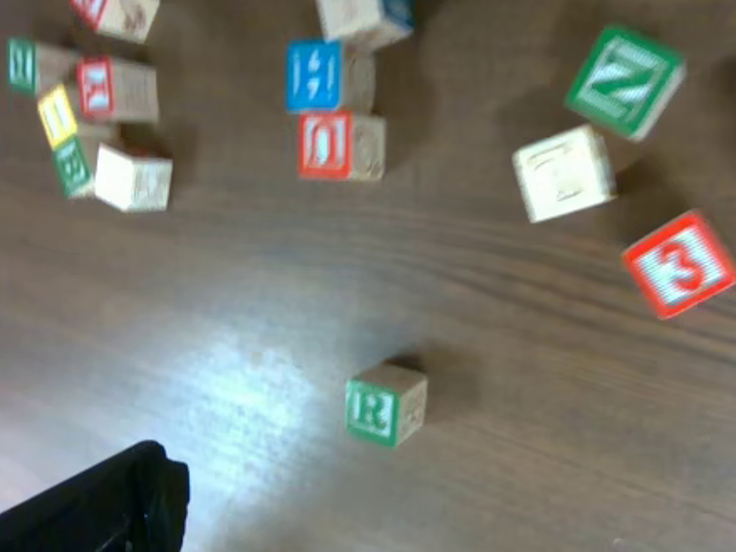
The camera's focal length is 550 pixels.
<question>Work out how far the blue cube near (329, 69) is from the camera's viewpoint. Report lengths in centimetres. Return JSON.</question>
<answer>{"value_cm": 24.8}</answer>
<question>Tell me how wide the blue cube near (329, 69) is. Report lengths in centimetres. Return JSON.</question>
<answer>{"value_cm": 3.0}</answer>
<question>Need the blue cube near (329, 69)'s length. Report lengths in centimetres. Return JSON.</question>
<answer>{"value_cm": 4.2}</answer>
